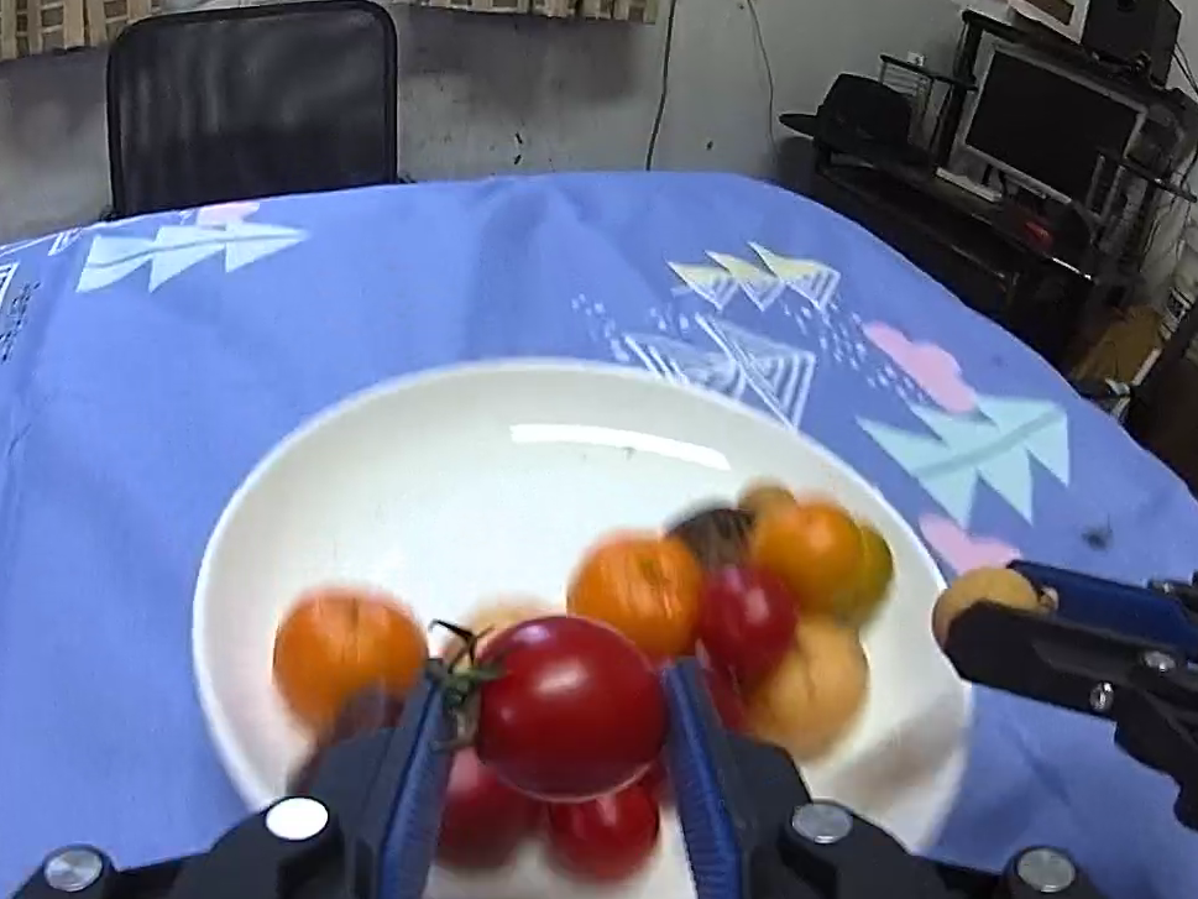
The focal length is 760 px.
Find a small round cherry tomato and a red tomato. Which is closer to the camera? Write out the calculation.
Small round cherry tomato: pixel (744, 627), depth ~ 20.2 cm
Red tomato: pixel (573, 705), depth ~ 10.4 cm
Depths: 10.4 < 20.2
Closer: red tomato
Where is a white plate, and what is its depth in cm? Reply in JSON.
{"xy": [456, 487], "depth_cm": 30.3}
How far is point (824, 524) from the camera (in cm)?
22.2
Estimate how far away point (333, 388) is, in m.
0.361
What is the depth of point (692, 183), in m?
0.631
